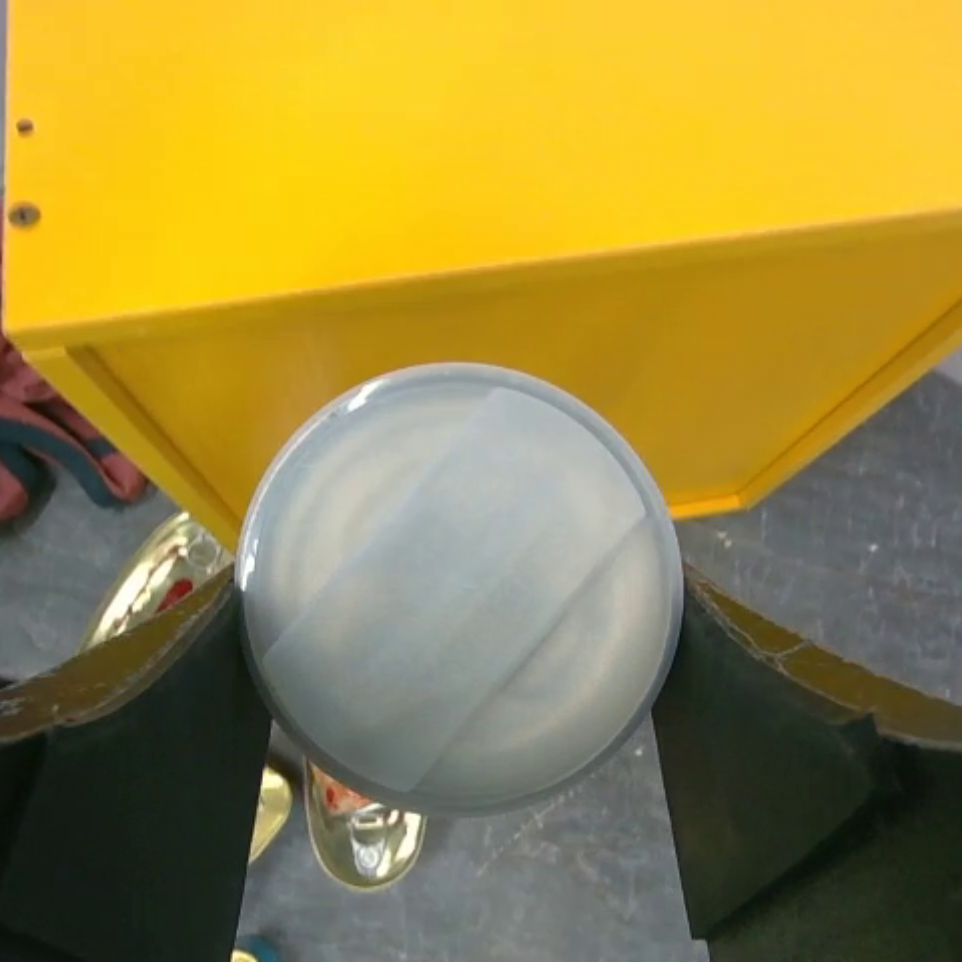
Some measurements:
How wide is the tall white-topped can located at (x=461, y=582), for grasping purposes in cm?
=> 6.8
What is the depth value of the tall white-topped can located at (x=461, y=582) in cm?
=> 11.0
